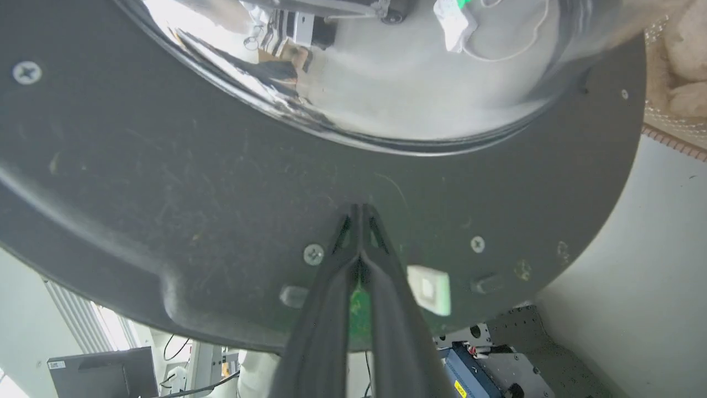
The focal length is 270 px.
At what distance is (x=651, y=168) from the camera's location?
37.4cm

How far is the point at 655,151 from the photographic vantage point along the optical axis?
370 mm
